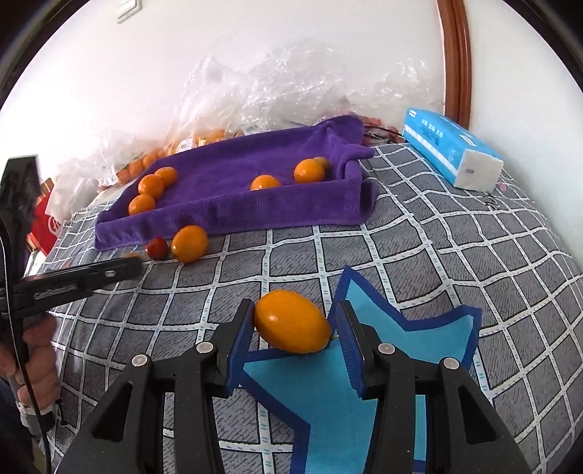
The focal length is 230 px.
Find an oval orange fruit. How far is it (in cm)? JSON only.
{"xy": [291, 322], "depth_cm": 9.9}
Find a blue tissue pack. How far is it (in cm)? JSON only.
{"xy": [452, 149], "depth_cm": 19.9}
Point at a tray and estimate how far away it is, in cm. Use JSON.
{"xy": [237, 208], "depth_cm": 19.6}
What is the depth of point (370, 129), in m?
0.34
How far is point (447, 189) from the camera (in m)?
0.21
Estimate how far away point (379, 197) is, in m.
0.21
